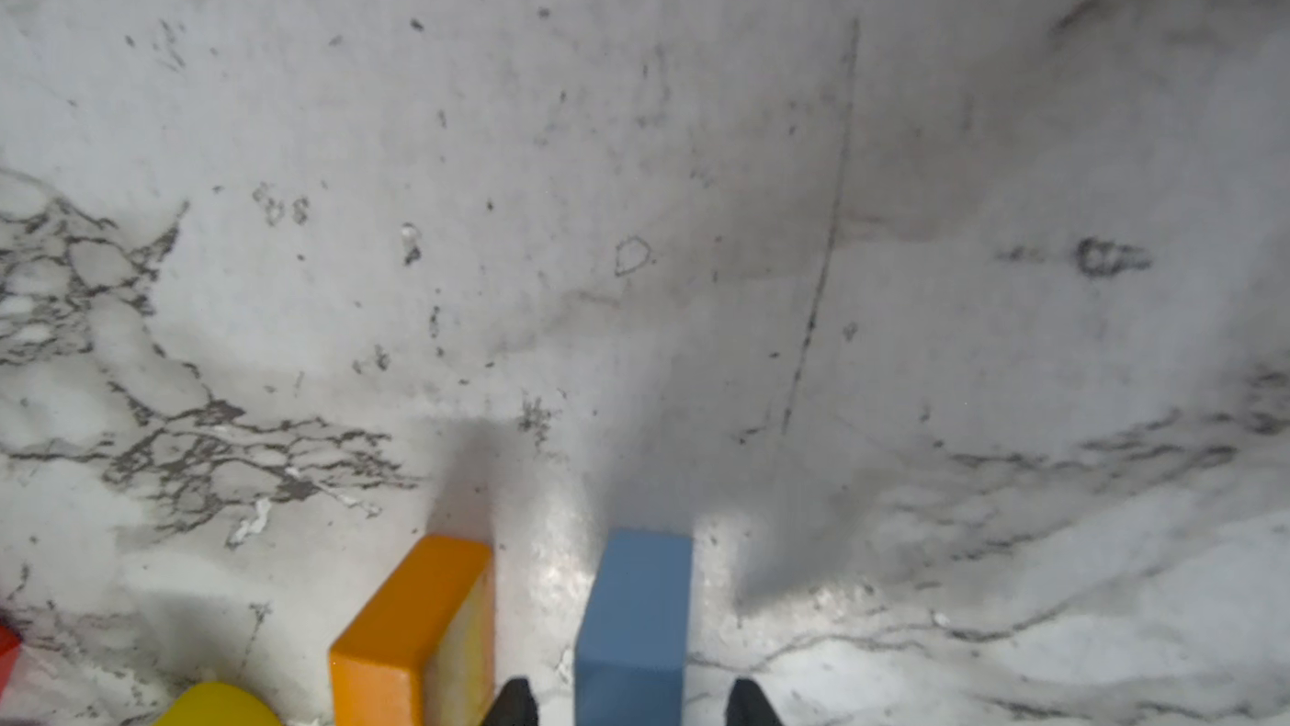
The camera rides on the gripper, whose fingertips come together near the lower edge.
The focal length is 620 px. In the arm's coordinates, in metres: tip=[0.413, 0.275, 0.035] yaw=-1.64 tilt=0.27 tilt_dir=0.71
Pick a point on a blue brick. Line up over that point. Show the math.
Blue brick: at (633, 599)
Spot straight below the gripper: (628, 718)
Offset right in the picture ≈ 0.001 m
Offset up in the picture ≈ 0.018 m
Picture right, in the arm's axes = (cos(yaw), sin(yaw)) = (cos(-1.64), sin(-1.64)) = (-0.069, -0.998)
Picture up, in the arm's axes = (-sin(yaw), cos(yaw)) = (0.998, -0.069)
Move = offset right · picture right + offset up · picture up = 0.001 · (-0.069, -0.998) + 0.018 · (0.998, -0.069) = (0.018, -0.002) m
New position = tip + move = (0.413, 0.275) + (0.018, -0.002) = (0.431, 0.273) m
Length of the move = √(0.018² + (-0.002)²) = 0.018 m
Lined up before moving (within 0.02 m)? 0.018 < 0.02, so yes
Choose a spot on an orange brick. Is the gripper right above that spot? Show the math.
Orange brick: at (408, 674)
Spot straight below the gripper: (628, 718)
Offset right in the picture ≈ -0.029 m
Offset up in the picture ≈ 0.011 m
Picture right, in the arm's axes = (cos(yaw), sin(yaw)) = (cos(-1.64), sin(-1.64)) = (-0.069, -0.998)
Picture up, in the arm's axes = (-sin(yaw), cos(yaw)) = (0.998, -0.069)
Move = offset right · picture right + offset up · picture up = -0.029 · (-0.069, -0.998) + 0.011 · (0.998, -0.069) = (0.013, 0.028) m
New position = tip + move = (0.413, 0.275) + (0.013, 0.028) = (0.426, 0.303) m
Length of the move = √(0.013² + 0.028²) = 0.031 m
Lined up (within 0.02 m)? 0.031 ≥ 0.02, so no
